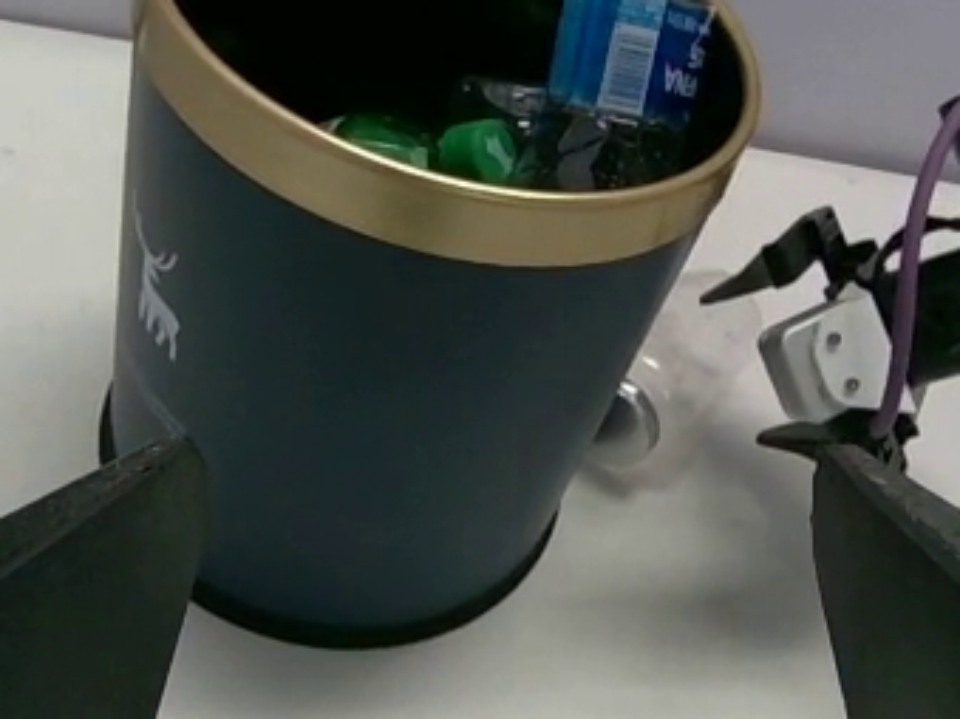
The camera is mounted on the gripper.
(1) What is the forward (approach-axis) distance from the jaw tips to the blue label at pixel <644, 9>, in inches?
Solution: ~10.5 in.
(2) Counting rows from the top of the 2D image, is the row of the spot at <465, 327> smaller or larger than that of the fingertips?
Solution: Smaller.
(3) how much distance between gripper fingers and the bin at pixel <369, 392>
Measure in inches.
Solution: ~9.0 in.
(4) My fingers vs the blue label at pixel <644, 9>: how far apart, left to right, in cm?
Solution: Right: 4.0 cm.
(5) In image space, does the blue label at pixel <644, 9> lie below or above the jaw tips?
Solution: Above.
